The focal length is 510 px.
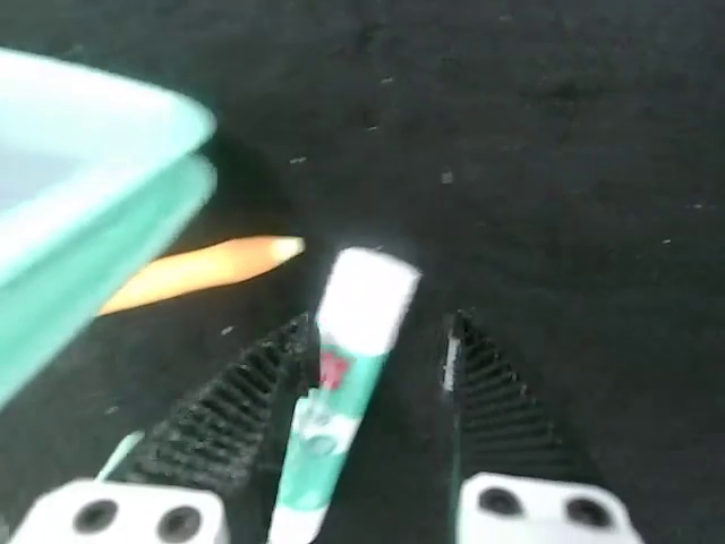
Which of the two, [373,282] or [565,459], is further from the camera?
[373,282]

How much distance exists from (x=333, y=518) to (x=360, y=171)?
0.106 m

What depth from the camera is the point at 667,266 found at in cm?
13.0

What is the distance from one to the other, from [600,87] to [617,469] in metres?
0.101

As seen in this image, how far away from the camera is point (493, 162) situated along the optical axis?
0.132m

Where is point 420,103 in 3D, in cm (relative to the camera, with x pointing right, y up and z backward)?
(1.7, 4.2, -13.2)

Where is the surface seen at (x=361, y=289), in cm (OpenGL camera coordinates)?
(0.2, -0.6, -13.7)

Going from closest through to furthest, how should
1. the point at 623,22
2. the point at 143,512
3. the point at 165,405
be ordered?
the point at 143,512
the point at 623,22
the point at 165,405

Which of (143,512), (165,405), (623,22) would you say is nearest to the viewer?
(143,512)

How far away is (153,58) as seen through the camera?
0.466 ft

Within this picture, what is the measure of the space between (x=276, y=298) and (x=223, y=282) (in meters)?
0.016

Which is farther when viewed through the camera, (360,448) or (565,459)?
(360,448)

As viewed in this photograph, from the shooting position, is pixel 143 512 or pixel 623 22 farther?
pixel 623 22

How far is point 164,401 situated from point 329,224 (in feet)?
0.254

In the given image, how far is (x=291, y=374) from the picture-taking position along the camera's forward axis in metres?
0.116

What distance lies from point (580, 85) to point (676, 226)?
0.138 feet

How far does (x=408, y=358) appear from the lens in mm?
146

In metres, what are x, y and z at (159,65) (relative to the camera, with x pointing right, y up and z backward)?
(-0.054, 0.055, -0.142)

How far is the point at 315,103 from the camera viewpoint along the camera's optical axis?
13.7 centimetres

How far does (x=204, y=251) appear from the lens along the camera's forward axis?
146 mm

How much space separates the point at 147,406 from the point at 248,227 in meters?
0.067

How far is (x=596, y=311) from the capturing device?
0.135 metres

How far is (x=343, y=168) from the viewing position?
0.139 metres
